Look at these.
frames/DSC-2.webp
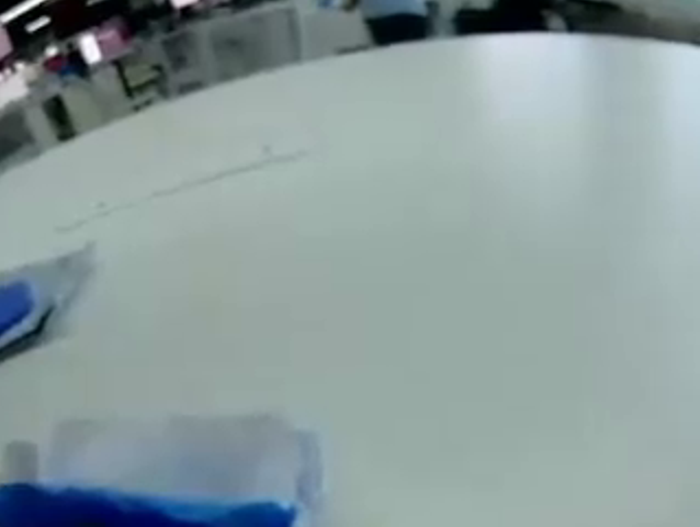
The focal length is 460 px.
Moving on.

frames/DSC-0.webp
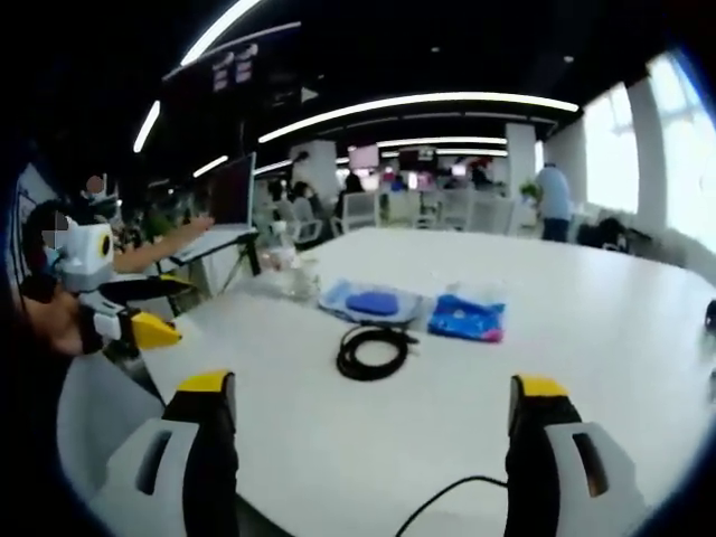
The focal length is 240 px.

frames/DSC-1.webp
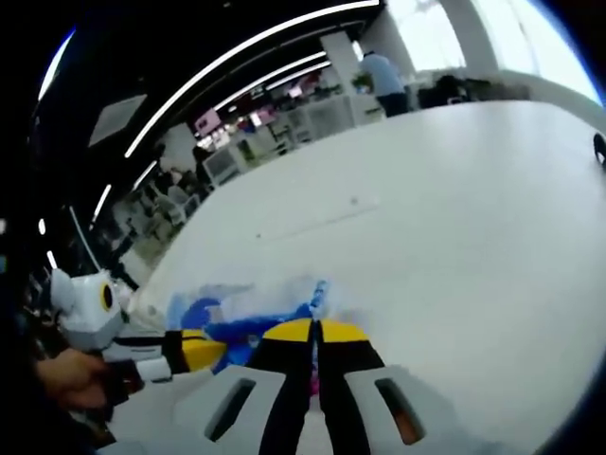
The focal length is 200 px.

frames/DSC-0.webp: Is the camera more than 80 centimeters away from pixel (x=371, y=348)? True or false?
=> False.
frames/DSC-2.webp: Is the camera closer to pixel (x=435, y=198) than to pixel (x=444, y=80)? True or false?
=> True.
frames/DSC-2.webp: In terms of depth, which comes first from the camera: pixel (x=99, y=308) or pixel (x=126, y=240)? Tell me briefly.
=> Going with pixel (x=99, y=308).
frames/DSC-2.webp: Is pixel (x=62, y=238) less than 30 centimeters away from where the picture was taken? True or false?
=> False.
